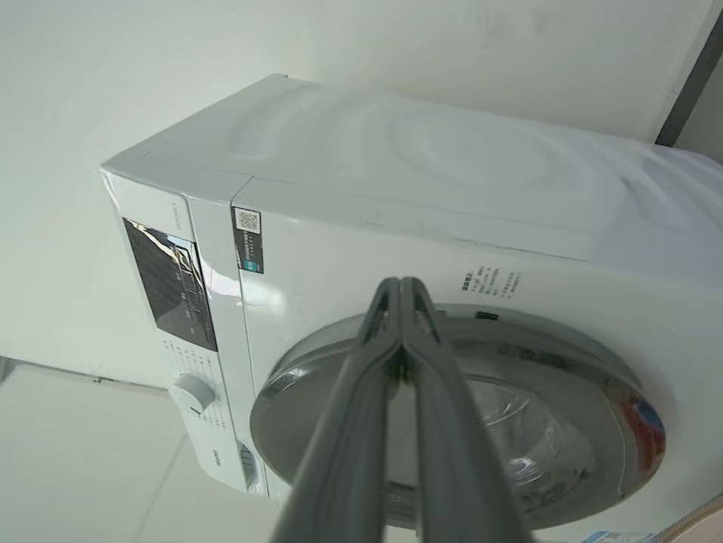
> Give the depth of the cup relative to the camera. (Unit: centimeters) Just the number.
cup not visible
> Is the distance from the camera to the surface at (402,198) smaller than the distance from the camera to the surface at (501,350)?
no
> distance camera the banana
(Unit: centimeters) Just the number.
banana not found
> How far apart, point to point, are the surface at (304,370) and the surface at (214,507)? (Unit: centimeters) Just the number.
129.2
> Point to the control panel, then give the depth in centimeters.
(169,279), 39.9 cm
